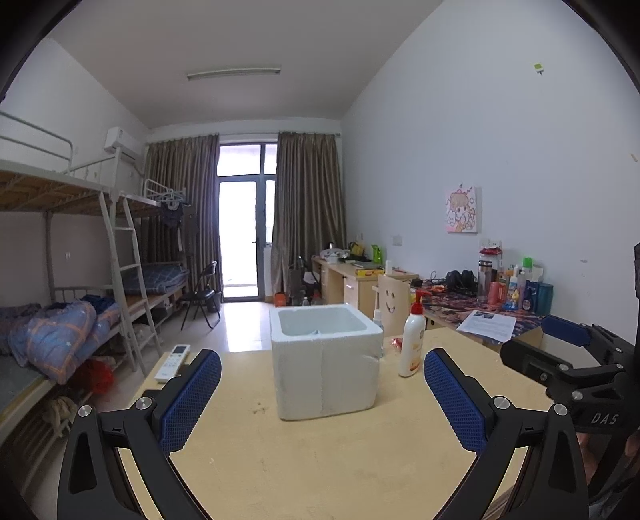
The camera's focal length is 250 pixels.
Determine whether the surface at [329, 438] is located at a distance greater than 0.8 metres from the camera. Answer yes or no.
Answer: No.
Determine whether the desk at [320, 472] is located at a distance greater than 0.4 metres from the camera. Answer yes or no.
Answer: No.
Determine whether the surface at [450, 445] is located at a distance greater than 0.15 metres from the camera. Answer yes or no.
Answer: Yes.
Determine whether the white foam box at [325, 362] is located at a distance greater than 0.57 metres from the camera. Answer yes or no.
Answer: No.
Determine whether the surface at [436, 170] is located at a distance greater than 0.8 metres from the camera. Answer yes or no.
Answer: Yes.
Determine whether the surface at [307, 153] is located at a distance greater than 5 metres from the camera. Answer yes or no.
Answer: No.
